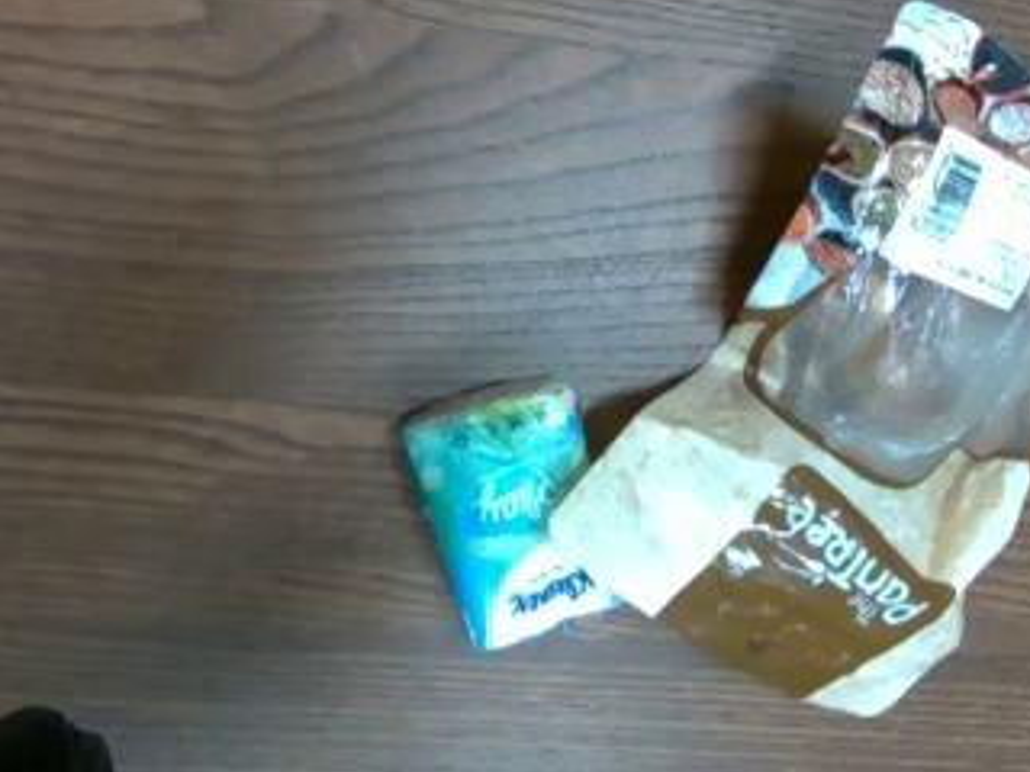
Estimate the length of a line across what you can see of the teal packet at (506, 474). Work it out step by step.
True size ~ 7.5 cm
Endpoints: (480, 391), (554, 624)
Apparent size = sqrt((554 - 480)**2 + (624 - 391)**2) = 244 px
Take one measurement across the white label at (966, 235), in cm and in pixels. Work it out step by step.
True size ~ 3.8 cm
Endpoints: (946, 285), (1000, 158)
Apparent size = sqrt((1000 - 946)**2 + (285 - 158)**2) = 138 px
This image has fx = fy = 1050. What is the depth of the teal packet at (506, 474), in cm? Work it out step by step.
Distance = focal length * true size / apparent size = 1050 * 7.5 / 244 = 32.3 cm
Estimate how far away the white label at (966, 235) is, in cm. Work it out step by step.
Distance = focal length * true size / apparent size = 1050 * 3.8 / 138 = 28.9 cm
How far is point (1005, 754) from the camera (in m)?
0.385
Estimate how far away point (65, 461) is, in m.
0.317
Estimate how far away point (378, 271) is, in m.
0.327
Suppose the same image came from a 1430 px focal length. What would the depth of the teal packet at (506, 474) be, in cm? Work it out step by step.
Distance = focal length * true size / apparent size = 1430 * 7.5 / 244 = 44.0 cm
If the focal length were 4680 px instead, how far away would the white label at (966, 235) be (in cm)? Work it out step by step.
Distance = focal length * true size / apparent size = 4680 * 3.8 / 138 = 128.9 cm
